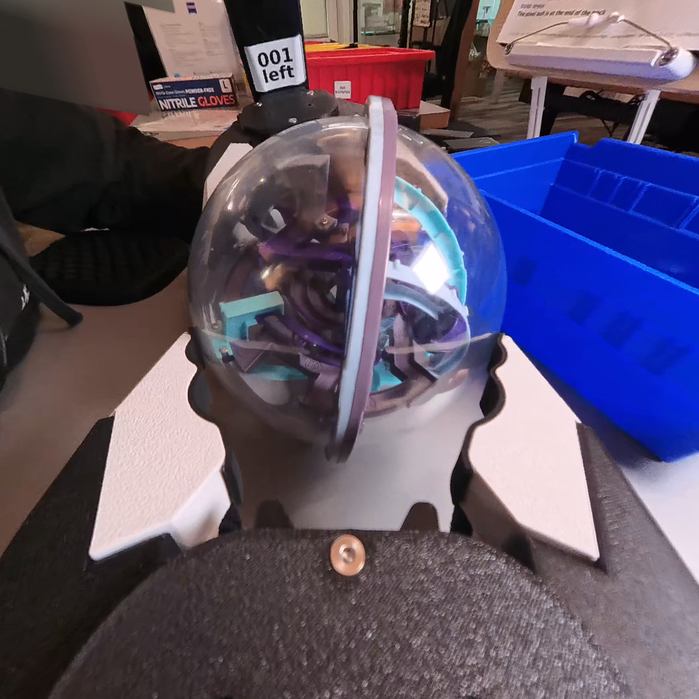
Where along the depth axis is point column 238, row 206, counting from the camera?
About 10.9 cm
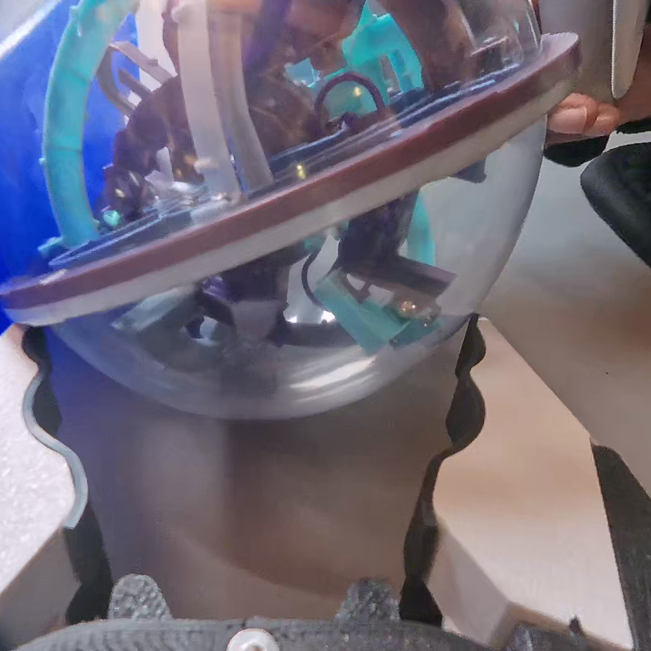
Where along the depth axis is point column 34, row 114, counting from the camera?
About 8.7 cm
